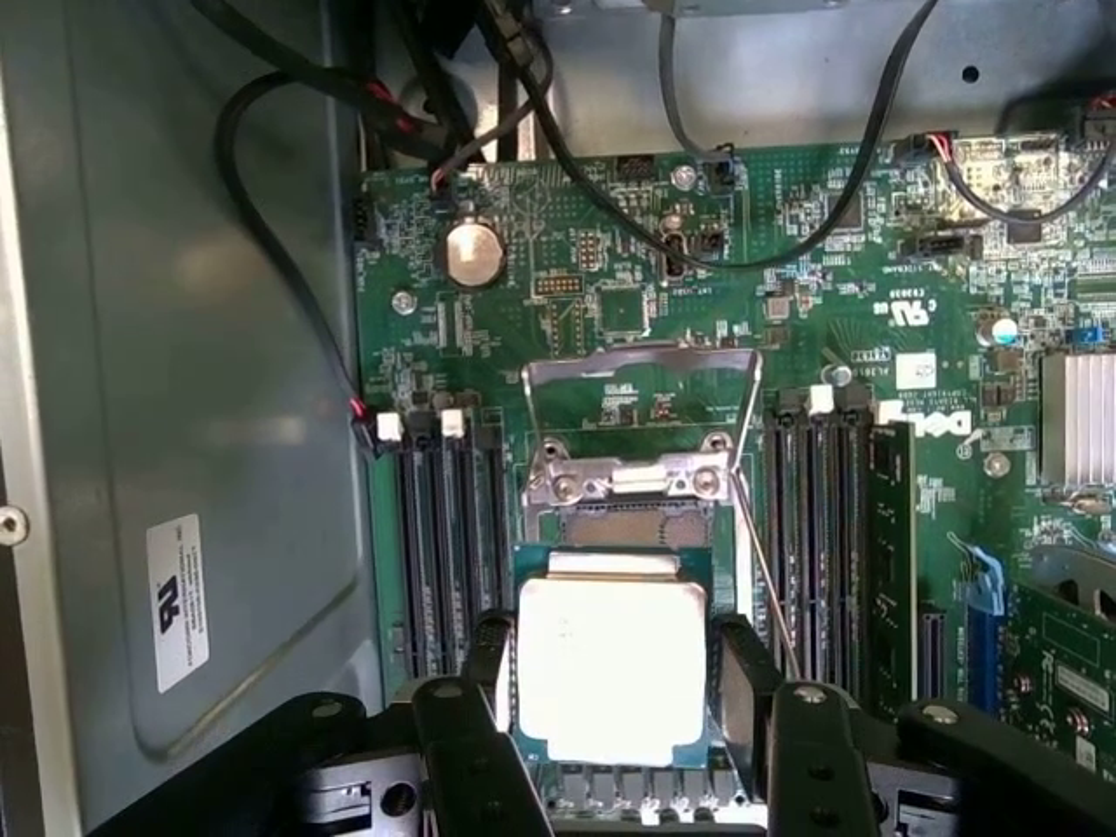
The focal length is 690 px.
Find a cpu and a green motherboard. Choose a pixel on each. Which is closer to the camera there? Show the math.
Cpu: pixel (611, 670), depth ≈ 14.4 cm
Green motherboard: pixel (619, 311), depth ≈ 22.8 cm
Comparison: 14.4 < 22.8
Closer: cpu
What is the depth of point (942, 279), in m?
0.22
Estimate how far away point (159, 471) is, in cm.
12.4
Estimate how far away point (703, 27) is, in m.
0.23
